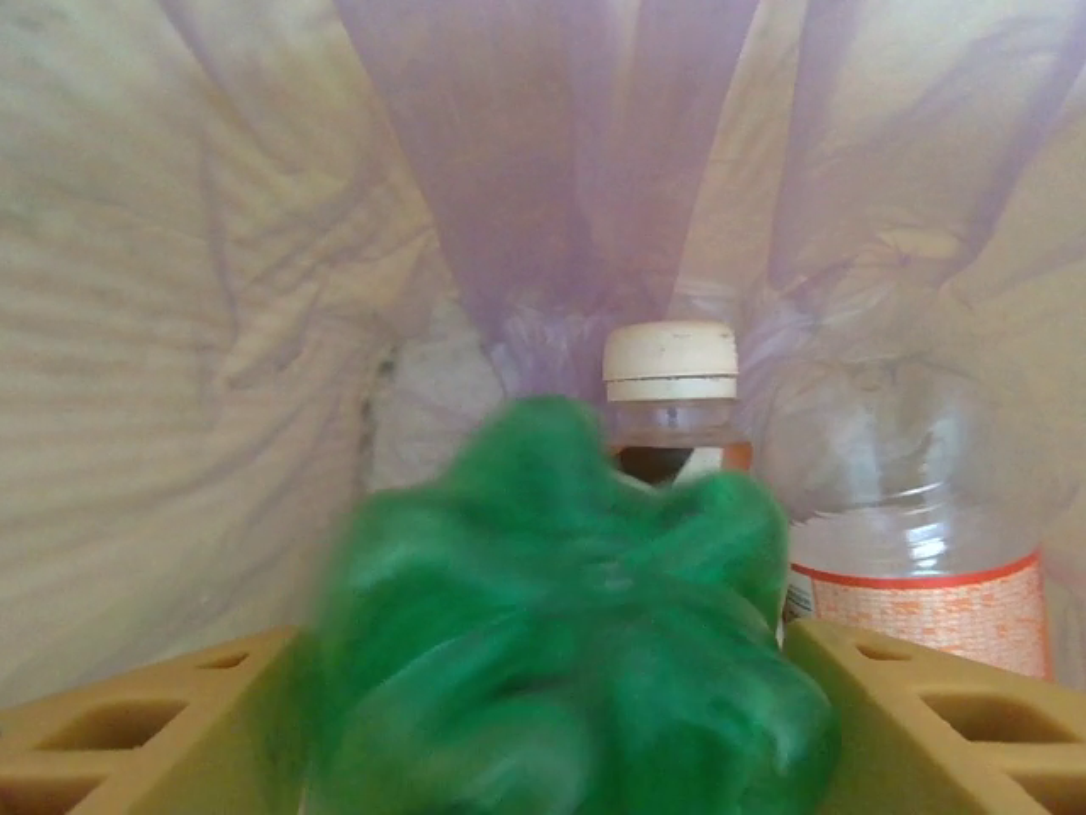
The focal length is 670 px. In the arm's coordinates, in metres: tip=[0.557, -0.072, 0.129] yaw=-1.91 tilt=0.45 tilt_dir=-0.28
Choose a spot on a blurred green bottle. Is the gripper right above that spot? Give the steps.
Blurred green bottle: at (560, 646)
Where the gripper would land: (549, 656)
Error right in the picture ≈ 0.002 m
Error up in the picture ≈ 0.010 m
Picture right, in the arm's axes = (cos(yaw), sin(yaw)) = (cos(-1.91), sin(-1.91)) = (-0.333, -0.943)
Picture up, in the arm's axes = (-sin(yaw), cos(yaw)) = (0.943, -0.333)
Move = error right · picture right + error up · picture up = 0.002 · (-0.333, -0.943) + 0.010 · (0.943, -0.333) = (0.009, -0.005) m
Target = tip + move = (0.557, -0.072) + (0.009, -0.005) = (0.566, -0.077) m
Distance to move = √(0.009² + (-0.005)²) = 0.010 m
Lined up (within 0.02 m)? 0.010 < 0.02, so yes
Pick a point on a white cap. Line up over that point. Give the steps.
White cap: at (672, 365)
Where the gripper would land: (549, 656)
Error right in the picture ≈ 0.028 m
Error up in the picture ≈ 0.044 m
Picture right, in the arm's axes = (cos(yaw), sin(yaw)) = (cos(-1.91), sin(-1.91)) = (-0.333, -0.943)
Picture up, in the arm's axes = (-sin(yaw), cos(yaw)) = (0.943, -0.333)
Move = error right · picture right + error up · picture up = 0.028 · (-0.333, -0.943) + 0.044 · (0.943, -0.333) = (0.032, -0.041) m
Target = tip + move = (0.557, -0.072) + (0.032, -0.041) = (0.589, -0.113) m
Distance to move = √(0.032² + (-0.041)²) = 0.052 m
Lined up before moving (within 0.02 m)? 0.052 ≥ 0.02, so no
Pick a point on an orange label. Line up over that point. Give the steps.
Orange label: at (930, 618)
Where the gripper would land: (549, 656)
Error right in the picture ≈ 0.077 m
Error up in the picture ≈ -0.011 m (as if seen from straight overhead; perspective puts the point's pixel above the landing spot)
Picture right, in the arm's axes = (cos(yaw), sin(yaw)) = (cos(-1.91), sin(-1.91)) = (-0.333, -0.943)
Picture up, in the arm's axes = (-sin(yaw), cos(yaw)) = (0.943, -0.333)
Move = error right · picture right + error up · picture up = 0.077 · (-0.333, -0.943) + (-0.011) · (0.943, -0.333) = (-0.036, -0.069) m
Target = tip + move = (0.557, -0.072) + (-0.036, -0.069) = (0.521, -0.141) m
Distance to move = √((-0.036)² + (-0.069)²) = 0.078 m
Lined up before moving (within 0.02 m)? 0.078 ≥ 0.02, so no
